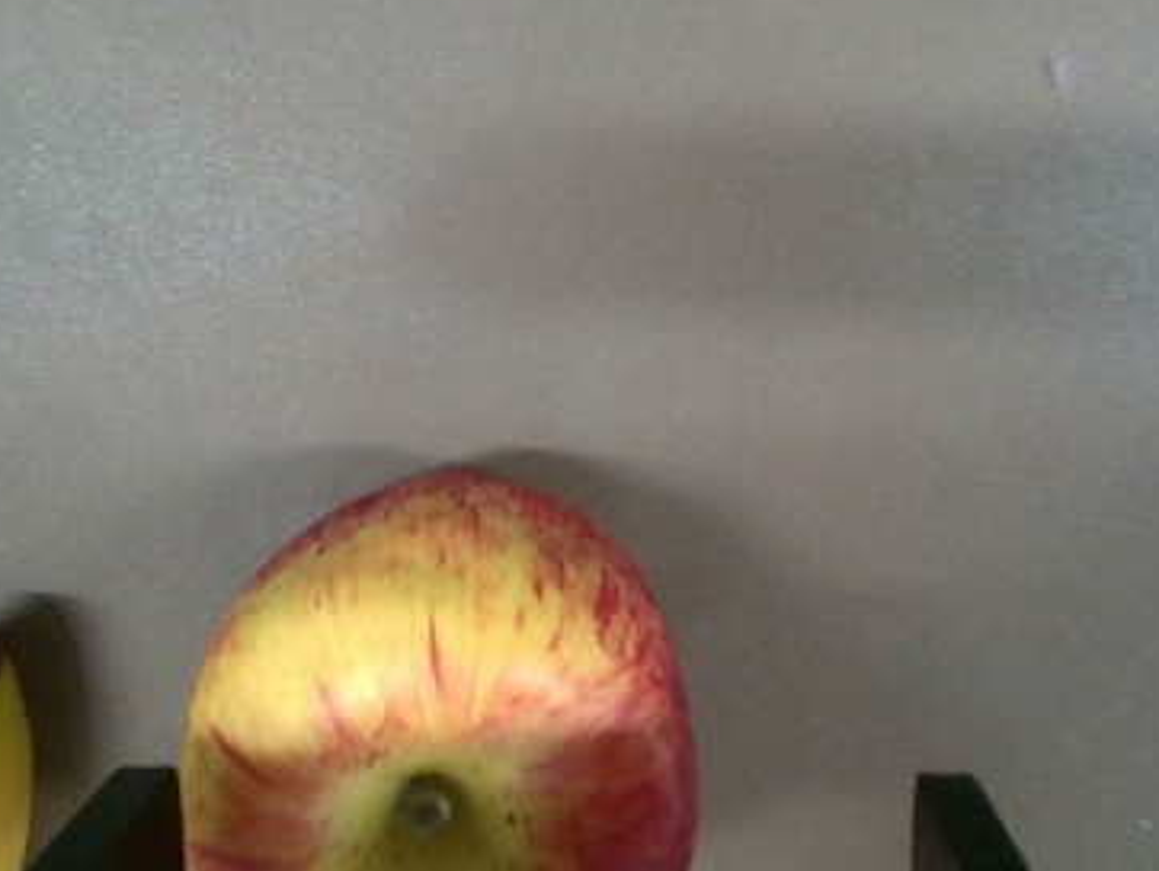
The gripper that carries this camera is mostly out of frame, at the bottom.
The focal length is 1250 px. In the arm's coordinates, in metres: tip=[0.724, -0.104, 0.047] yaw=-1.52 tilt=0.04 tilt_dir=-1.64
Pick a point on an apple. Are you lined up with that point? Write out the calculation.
Apple: pixel (440, 763)
Where the gripper would land: (547, 841)
Offset right in the image ≈ -0.012 m
Offset up in the image ≈ 0.015 m
Image right, in the arm's axes = (cos(yaw), sin(yaw)) = (cos(-1.52), sin(-1.52)) = (0.051, -0.999)
Image up, in the arm's axes = (-sin(yaw), cos(yaw)) = (0.999, 0.051)
Move = offset right × image right + offset up × image up = -0.012 × (0.051, -0.999) + 0.015 × (0.999, 0.051) = (0.014, 0.013) m
Goal = tip + move = (0.724, -0.104) + (0.014, 0.013) = (0.738, -0.091) m
Length of the move = √(0.014² + 0.013²) = 0.019 m
Lined up (within 0.02 m)? 0.019 < 0.02, so yes
